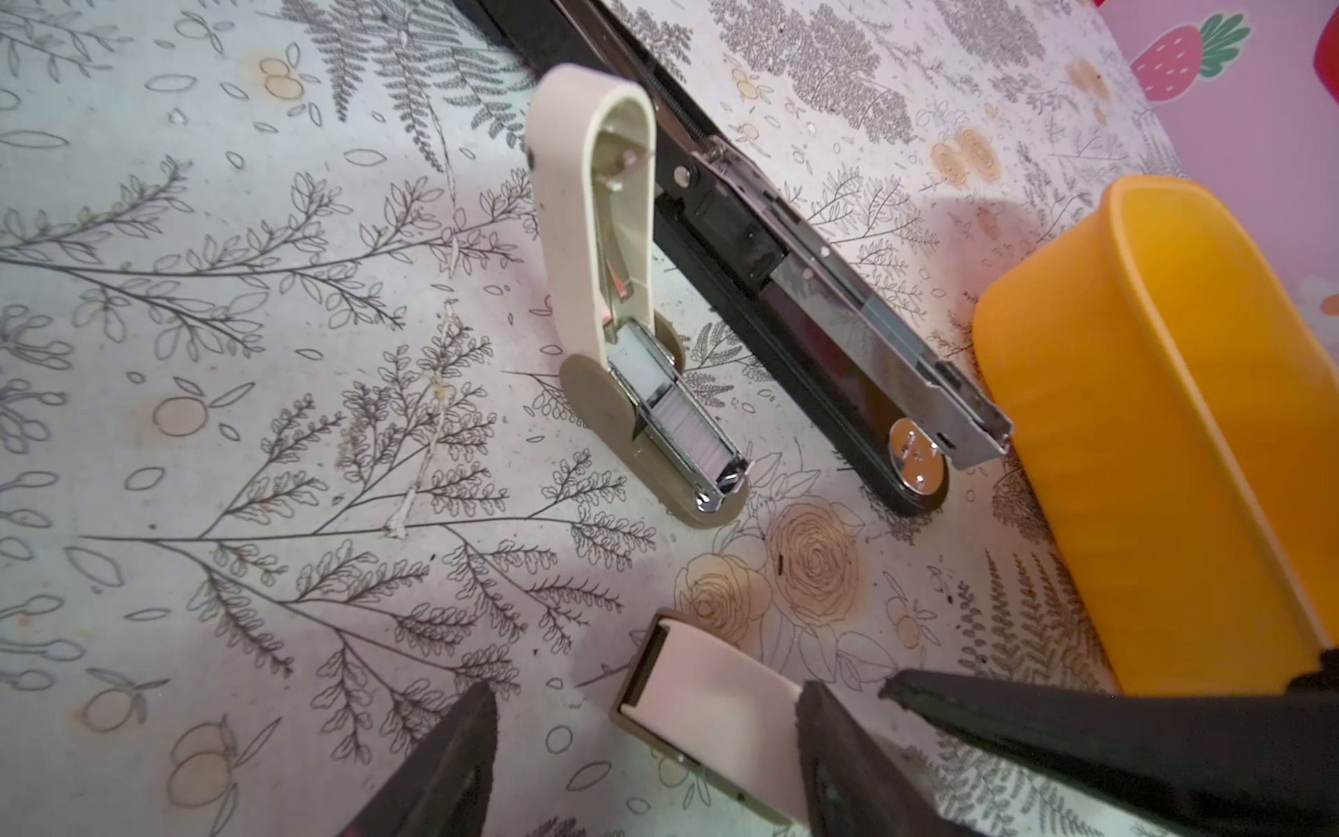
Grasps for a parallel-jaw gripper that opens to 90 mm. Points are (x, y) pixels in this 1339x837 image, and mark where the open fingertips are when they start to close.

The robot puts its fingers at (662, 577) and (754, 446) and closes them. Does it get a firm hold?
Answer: No

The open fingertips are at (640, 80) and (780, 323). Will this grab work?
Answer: No

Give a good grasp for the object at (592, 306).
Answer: [[469, 112], [731, 393]]

